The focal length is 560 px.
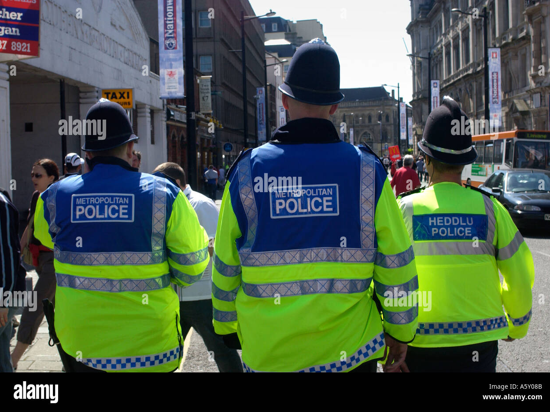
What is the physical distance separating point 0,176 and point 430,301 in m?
13.3

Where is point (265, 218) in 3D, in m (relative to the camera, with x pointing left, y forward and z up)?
(0.04, 2.25, -0.05)

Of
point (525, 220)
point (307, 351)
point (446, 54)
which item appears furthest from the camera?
point (446, 54)

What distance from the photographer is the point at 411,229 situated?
2871 millimetres

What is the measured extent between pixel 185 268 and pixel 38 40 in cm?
1067

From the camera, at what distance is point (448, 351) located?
8.84 feet

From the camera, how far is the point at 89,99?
19565 mm

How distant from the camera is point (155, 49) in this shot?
92.4ft

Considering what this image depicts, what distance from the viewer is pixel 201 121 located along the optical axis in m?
40.1

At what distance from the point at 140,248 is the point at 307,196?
1.01 metres

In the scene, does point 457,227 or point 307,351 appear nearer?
point 307,351

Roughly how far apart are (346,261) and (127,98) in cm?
1238

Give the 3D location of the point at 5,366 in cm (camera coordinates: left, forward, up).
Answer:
(179, 370, -107)

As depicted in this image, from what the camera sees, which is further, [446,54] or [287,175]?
[446,54]

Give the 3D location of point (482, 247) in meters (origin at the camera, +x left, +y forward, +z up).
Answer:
(-1.05, 2.80, -0.21)

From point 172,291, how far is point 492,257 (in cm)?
167

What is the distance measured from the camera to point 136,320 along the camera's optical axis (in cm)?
274

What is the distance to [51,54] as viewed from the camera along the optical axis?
16159 millimetres

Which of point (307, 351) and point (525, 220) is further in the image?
point (525, 220)

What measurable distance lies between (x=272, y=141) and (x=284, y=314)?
719 mm

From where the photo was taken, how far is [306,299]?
7.15ft

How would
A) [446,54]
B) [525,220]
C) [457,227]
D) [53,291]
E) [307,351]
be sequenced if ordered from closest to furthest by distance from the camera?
[307,351] → [457,227] → [53,291] → [525,220] → [446,54]
